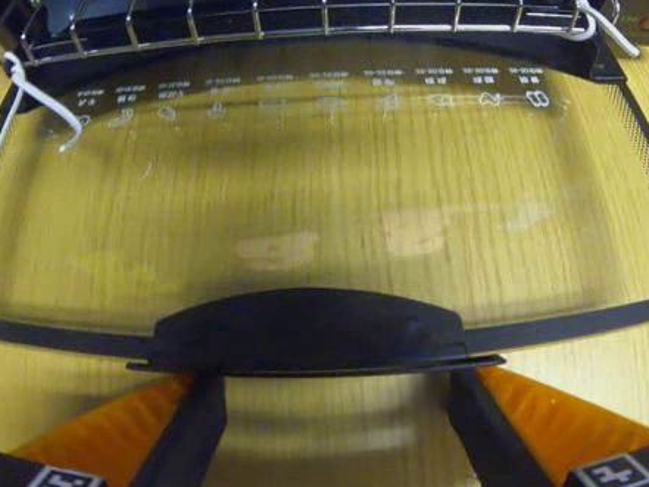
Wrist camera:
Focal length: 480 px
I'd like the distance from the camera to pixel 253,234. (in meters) 0.184 m.
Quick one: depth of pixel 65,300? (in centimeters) 17.8 cm.
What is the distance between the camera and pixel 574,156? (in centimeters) 18.7 cm.
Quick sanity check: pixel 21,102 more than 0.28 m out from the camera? No.
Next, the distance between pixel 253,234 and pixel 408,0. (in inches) 4.7 in.
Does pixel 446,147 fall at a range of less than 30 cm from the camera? Yes.
